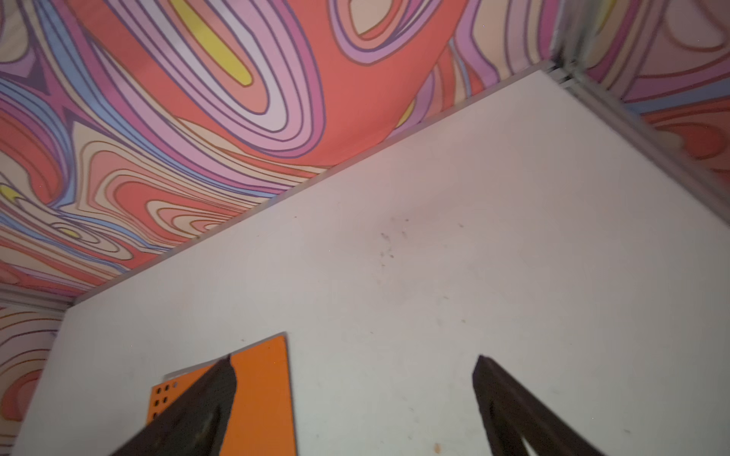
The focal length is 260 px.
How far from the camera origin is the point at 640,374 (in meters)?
0.216

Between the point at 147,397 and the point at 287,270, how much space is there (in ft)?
0.977

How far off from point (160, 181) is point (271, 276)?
0.267m

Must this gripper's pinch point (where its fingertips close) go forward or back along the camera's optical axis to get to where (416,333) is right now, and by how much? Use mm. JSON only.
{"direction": "forward", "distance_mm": 204}

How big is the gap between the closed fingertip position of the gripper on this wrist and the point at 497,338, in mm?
236

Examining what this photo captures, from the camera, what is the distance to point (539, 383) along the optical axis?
0.778 ft

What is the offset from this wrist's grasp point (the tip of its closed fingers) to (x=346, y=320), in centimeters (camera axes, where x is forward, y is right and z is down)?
(24.5, -0.7, 6.5)

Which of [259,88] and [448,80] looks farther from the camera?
[448,80]

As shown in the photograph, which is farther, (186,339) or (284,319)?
(186,339)

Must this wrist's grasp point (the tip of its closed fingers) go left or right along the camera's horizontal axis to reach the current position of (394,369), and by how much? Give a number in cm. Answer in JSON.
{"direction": "right", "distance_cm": 5.0}

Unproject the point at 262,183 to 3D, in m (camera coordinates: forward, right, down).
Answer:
(0.511, -0.180, -0.082)

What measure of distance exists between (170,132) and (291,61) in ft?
0.723

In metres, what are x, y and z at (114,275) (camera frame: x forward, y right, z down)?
(0.634, -0.591, 0.112)

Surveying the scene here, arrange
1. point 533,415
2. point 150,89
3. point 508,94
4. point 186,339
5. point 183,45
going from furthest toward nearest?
point 186,339, point 508,94, point 150,89, point 183,45, point 533,415

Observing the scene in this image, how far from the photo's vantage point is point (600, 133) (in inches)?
12.34

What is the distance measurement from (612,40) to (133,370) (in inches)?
34.57

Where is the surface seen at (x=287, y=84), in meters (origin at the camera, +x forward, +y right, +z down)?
(0.380, -0.096, -0.199)

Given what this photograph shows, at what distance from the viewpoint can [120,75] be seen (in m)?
0.334

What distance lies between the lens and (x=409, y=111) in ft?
1.461

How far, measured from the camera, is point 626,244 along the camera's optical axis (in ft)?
0.841

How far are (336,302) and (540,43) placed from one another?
48.0 centimetres

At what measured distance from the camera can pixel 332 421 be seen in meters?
0.291

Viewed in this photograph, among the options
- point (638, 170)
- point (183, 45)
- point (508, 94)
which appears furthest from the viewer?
point (508, 94)

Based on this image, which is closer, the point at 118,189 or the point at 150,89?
the point at 150,89

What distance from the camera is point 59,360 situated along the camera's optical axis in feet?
1.823

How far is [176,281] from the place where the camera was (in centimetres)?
51.7

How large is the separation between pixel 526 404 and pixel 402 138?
422 millimetres
